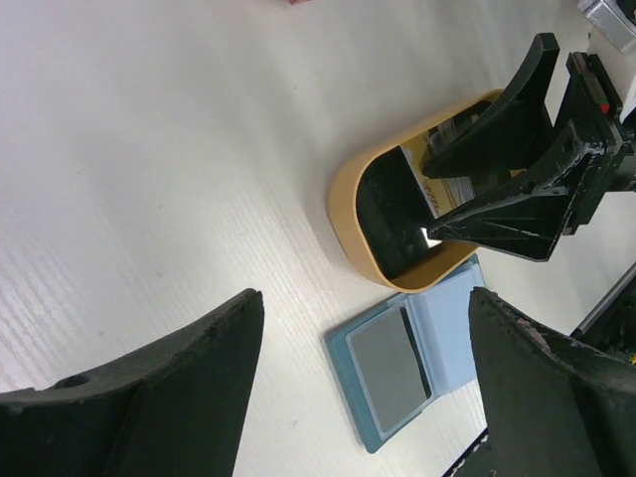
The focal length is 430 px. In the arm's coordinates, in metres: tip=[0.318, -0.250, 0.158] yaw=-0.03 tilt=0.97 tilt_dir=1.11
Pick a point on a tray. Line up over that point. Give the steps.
Tray: at (344, 194)
Spot straight below the gripper: (247, 263)
Offset right in the picture ≈ 0.057 m
Offset up in the picture ≈ 0.045 m
Picture right, in the arm's axes = (cos(yaw), sin(yaw)) = (cos(-0.03), sin(-0.03)) = (1.000, -0.030)
Picture up, in the arm's axes = (-sin(yaw), cos(yaw)) = (0.030, 1.000)
Move = offset right * picture right + offset up * picture up = 0.057 * (1.000, -0.030) + 0.045 * (0.030, 1.000) = (0.058, 0.043) m
Goal = tip + move = (0.318, -0.250) + (0.058, 0.043) = (0.376, -0.207) m
Length of the move = sqrt(0.058^2 + 0.043^2) = 0.072 m
Lined up before moving (within 0.02 m)? 0.072 >= 0.02, so no
